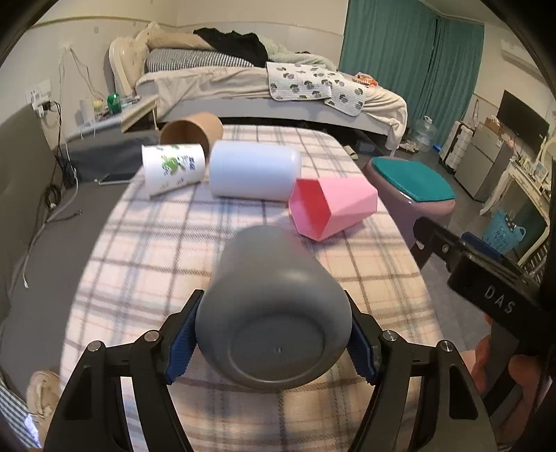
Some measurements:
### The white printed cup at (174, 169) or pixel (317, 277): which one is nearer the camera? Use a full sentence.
In this photo, of the white printed cup at (174, 169) and pixel (317, 277), the one closer to the camera is pixel (317, 277).

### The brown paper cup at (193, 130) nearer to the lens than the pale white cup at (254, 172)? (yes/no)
No.

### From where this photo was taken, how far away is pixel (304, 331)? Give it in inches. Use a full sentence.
The camera sees pixel (304, 331) at a depth of 3.1 inches.

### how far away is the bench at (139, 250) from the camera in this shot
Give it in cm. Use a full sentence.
The depth of the bench at (139, 250) is 20.1 centimeters.

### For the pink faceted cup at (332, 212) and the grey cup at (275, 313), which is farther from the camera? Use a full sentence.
Comparing the pink faceted cup at (332, 212) with the grey cup at (275, 313), the object at greater depth is the pink faceted cup.

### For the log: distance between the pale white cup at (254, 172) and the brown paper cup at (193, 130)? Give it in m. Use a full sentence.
The segment joining the pale white cup at (254, 172) and the brown paper cup at (193, 130) has a length of 0.146 meters.

